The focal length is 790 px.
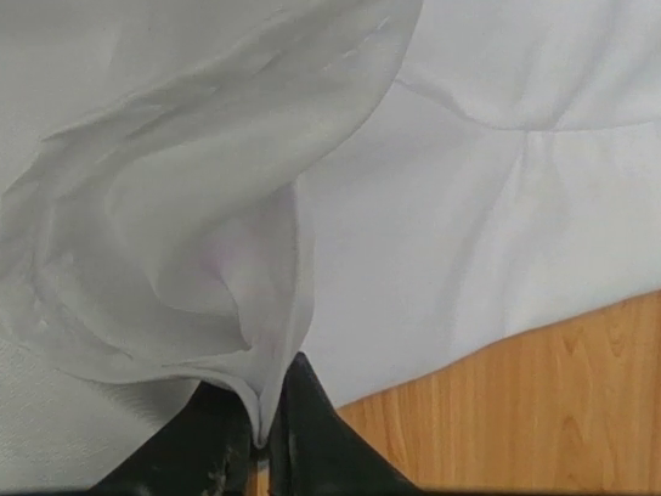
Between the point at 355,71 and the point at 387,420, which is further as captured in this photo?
the point at 387,420

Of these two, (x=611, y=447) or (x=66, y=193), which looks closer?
(x=66, y=193)

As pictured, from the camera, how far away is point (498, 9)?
0.236 meters

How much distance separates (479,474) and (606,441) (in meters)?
0.067

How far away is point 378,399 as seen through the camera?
0.247m

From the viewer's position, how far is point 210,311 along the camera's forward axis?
0.517 ft

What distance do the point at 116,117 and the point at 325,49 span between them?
2.00 inches

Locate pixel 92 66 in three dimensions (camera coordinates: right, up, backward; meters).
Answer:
(-0.054, 0.041, -0.175)

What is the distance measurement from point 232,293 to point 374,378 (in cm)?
9.4

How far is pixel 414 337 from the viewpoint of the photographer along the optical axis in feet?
0.816

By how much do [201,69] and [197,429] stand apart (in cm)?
9.4

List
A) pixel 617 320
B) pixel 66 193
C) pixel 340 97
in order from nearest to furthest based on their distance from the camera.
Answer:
1. pixel 66 193
2. pixel 340 97
3. pixel 617 320

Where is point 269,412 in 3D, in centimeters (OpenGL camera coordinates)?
(-0.9, -2.4, -11.1)

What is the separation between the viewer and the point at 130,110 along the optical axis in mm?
167

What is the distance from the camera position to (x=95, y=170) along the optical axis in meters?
0.163

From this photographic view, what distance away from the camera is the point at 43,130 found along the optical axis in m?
0.171

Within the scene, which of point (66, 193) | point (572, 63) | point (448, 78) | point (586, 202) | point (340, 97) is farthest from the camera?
point (586, 202)

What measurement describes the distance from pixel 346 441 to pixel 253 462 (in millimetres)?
13

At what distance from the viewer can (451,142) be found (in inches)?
9.56

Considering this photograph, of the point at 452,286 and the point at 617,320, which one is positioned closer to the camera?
the point at 452,286

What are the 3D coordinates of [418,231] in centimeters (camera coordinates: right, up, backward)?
(2.6, 0.5, -24.3)

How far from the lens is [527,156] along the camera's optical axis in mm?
259

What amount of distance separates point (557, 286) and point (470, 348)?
4.0 cm
